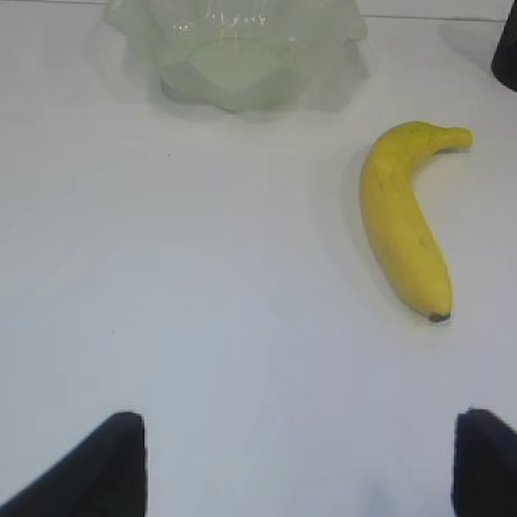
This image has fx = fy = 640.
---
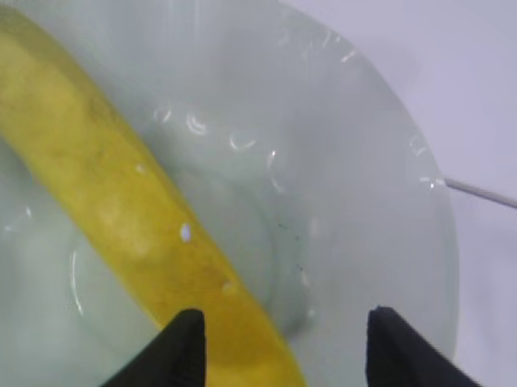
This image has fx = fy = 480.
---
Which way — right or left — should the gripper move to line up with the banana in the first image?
right

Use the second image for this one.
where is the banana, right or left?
left

